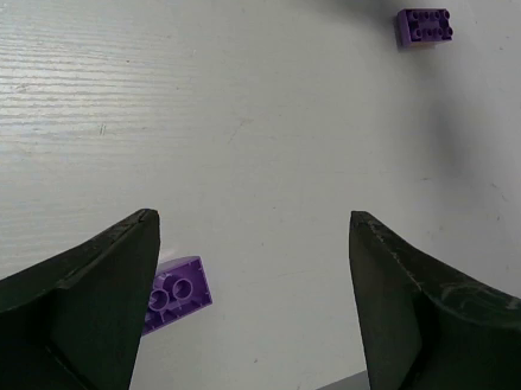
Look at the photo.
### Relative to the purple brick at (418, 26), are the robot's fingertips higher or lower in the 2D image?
lower

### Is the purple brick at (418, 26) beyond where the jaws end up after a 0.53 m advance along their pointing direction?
nope

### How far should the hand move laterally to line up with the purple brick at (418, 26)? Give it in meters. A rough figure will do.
right by 0.14

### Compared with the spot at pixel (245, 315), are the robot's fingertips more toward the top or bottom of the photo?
top

